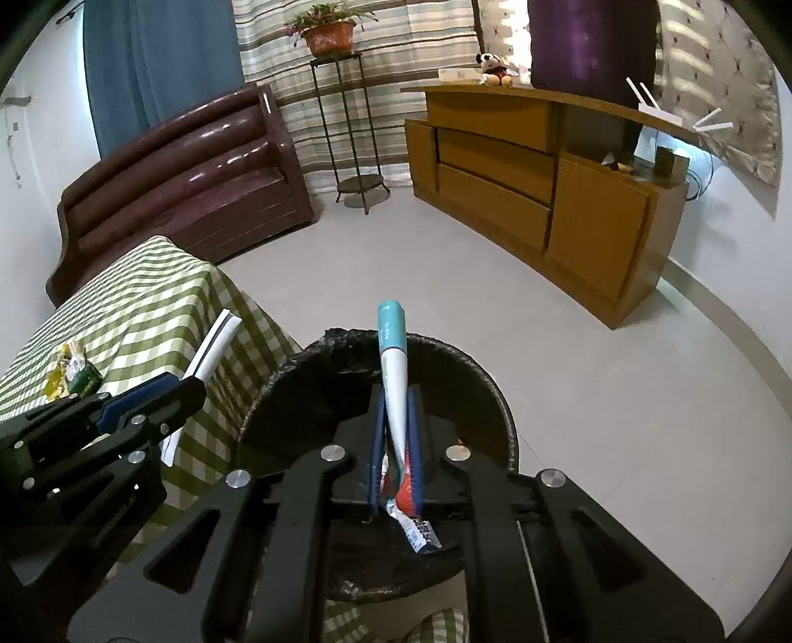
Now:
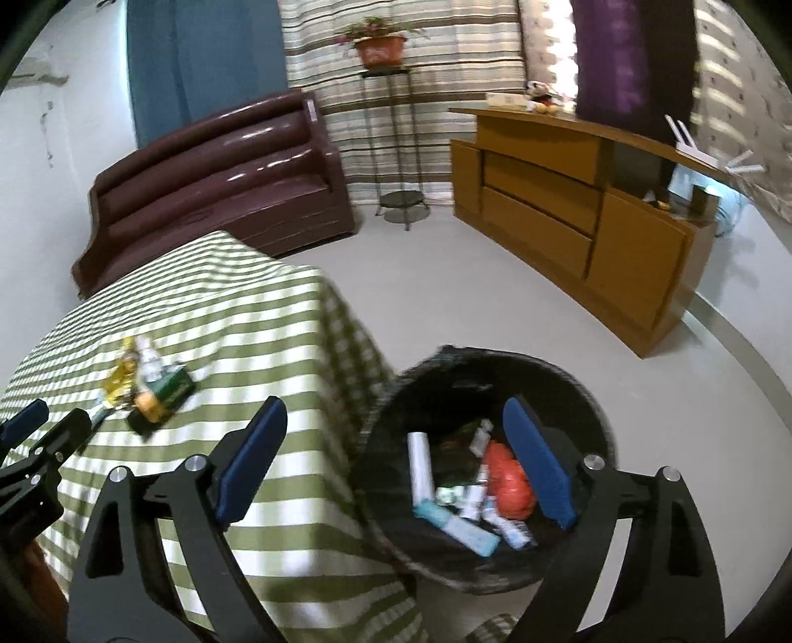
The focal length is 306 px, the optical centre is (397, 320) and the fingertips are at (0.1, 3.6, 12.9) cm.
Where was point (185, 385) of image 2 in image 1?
[91, 381]
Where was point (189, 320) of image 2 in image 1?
[107, 324]
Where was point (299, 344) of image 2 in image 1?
[169, 338]
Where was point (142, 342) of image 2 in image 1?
[73, 348]
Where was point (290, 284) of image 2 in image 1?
[181, 282]
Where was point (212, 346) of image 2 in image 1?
[116, 346]
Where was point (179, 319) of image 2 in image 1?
[102, 325]
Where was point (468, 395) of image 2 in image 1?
[362, 381]
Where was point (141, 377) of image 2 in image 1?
[65, 378]
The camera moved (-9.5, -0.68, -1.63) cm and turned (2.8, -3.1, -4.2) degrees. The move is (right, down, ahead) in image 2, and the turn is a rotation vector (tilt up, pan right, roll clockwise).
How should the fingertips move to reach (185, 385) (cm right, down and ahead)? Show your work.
In image 1: (91, 381)
Lens distortion: too large to triangulate
Depth by eye: about 17.9 cm
Right of the camera: about -15.4 cm
Down from the camera: about 4.7 cm
Offset = (right, down, depth) - fingertips = (-15.4, 4.7, 17.9) - (0.1, 3.6, 12.9) = (-15.5, 1.1, 5.0) cm
Would the fingertips close on that exact spot? no
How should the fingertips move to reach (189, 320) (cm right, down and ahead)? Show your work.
In image 1: (107, 324)
Lens distortion: too large to triangulate
Depth by eye: about 25.0 cm
Right of the camera: about -20.4 cm
Down from the camera: about 0.0 cm
Offset = (right, down, depth) - fingertips = (-20.4, 0.0, 25.0) - (0.1, 3.6, 12.9) = (-20.5, -3.6, 12.1) cm
Would the fingertips close on that exact spot? no
